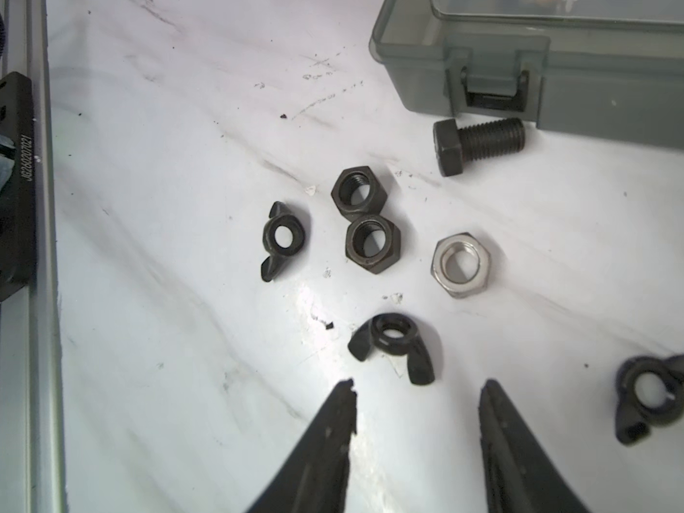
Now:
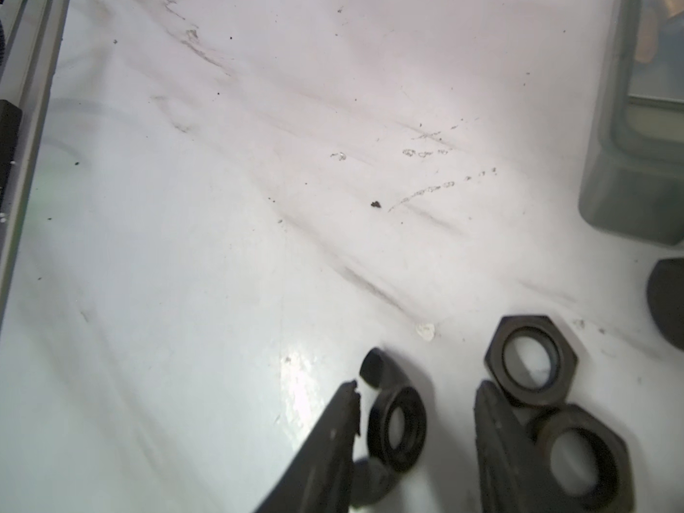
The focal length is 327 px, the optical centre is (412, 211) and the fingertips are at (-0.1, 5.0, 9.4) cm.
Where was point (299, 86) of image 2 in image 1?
[231, 34]
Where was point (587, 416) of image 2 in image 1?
[380, 216]
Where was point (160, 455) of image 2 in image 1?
[161, 277]
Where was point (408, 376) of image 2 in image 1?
[293, 212]
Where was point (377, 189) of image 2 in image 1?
[285, 105]
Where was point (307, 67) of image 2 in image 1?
[236, 18]
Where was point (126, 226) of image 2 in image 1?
[122, 154]
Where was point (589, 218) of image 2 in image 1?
[404, 105]
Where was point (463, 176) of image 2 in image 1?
[341, 89]
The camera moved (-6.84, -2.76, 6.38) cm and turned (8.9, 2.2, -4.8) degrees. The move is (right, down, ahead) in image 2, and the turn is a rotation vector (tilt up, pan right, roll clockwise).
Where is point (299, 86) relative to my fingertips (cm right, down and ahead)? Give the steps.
In image 1: (231, 34)
Lens distortion: small
With the camera's turn undone = (231, 34) rotated by (-8.9, -2.2, 4.8) degrees = (241, 78)
Disparity in x = 241 - 299 = -58 px
Pixels from centre = 241 - 412 = -171 px
Depth = (focal length × move right - pixels from centre × move ahead) / disparity = (327 × (-6.84) - (-171) × 6.38) / (-58) = (-2236.68 - (-1090.98)) / (-58) = -1145.7 / (-58) = 19.8 cm
Right of the camera ≈ -6.9 cm
Down from the camera ≈ -7.1 cm
From the fingertips = (right, down, depth) - fingertips = (-6.9, -7.1, 19.8) - (-0.1, 5.0, 9.4) = (-6.8, -12.1, 10.4) cm
Between the fingers? no
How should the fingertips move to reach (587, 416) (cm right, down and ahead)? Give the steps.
In image 1: (380, 216)
Lens distortion: small
With the camera's turn undone = (380, 216) rotated by (-8.9, -2.2, 4.8) degrees = (364, 264)
Disparity in x = 364 - 587 = -223 px
Pixels from centre = 364 - 412 = -48 px
Depth = (focal length × move right - pixels from centre × move ahead) / disparity = (327 × (-6.84) - (-48) × 6.38) / (-223) = (-2236.68 - (-306.24)) / (-223) = -1930.44 / (-223) = 8.7 cm
Right of the camera ≈ 4.6 cm
Down from the camera ≈ 5.1 cm
From the fingertips = (right, down, depth) - fingertips = (4.6, 5.1, 8.7) - (-0.1, 5.0, 9.4) = (4.7, 0.1, -0.7) cm
Between the fingers? maybe
